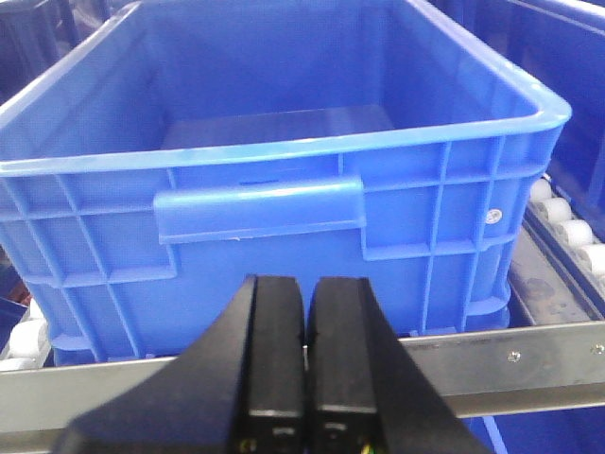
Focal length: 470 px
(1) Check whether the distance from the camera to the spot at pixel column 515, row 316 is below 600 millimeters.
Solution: yes
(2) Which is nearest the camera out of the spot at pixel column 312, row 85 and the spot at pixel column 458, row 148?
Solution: the spot at pixel column 458, row 148
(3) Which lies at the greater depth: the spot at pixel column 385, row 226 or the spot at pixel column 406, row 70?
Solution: the spot at pixel column 406, row 70
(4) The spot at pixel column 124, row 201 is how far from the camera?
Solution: 244 millimeters
